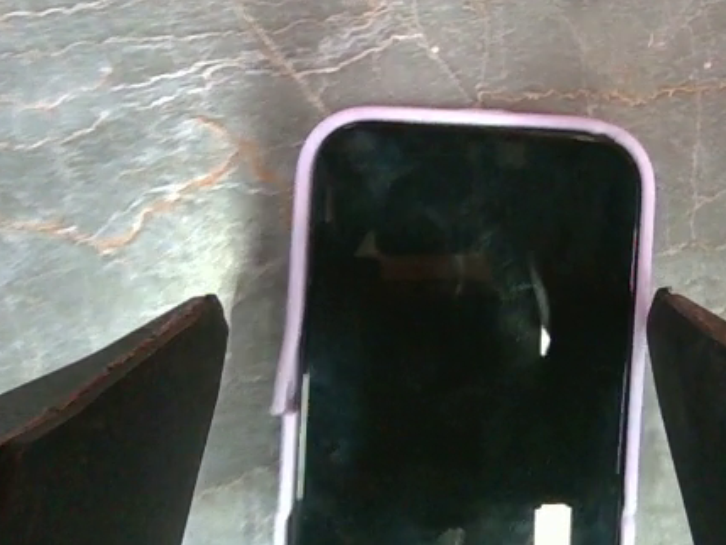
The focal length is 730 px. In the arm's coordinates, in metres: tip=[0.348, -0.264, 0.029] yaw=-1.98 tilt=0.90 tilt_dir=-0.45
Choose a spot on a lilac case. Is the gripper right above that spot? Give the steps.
Lilac case: pixel (464, 376)
Where the gripper would land: (436, 314)
Error right in the image ≈ 0.006 m
Error up in the image ≈ -0.013 m
Image right, in the arm's axes = (cos(yaw), sin(yaw)) = (cos(-1.98), sin(-1.98)) = (-0.398, -0.917)
Image up, in the arm's axes = (-sin(yaw), cos(yaw)) = (0.917, -0.398)
Move = error right * image right + error up * image up = 0.006 * (-0.398, -0.917) + (-0.013) * (0.917, -0.398) = (-0.014, 0.000) m
Target = tip + move = (0.348, -0.264) + (-0.014, 0.000) = (0.334, -0.264) m
Length of the move = sqrt((-0.014)^2 + 0.000^2) = 0.014 m
Lined up (within 0.02 m)? 0.014 < 0.02, so yes
